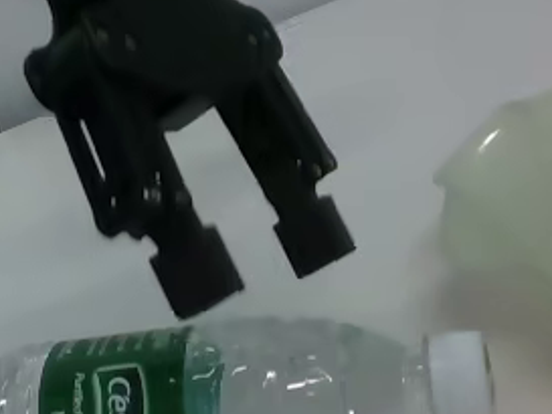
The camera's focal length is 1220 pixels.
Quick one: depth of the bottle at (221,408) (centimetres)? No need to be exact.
The depth is 41 cm.
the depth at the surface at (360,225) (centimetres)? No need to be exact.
Around 60 cm.
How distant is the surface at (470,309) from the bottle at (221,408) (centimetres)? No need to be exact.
My estimate is 14 cm.
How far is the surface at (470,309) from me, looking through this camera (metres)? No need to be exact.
That's 0.51 m.
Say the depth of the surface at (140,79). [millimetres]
That's 334 mm.
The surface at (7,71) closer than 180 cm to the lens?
yep
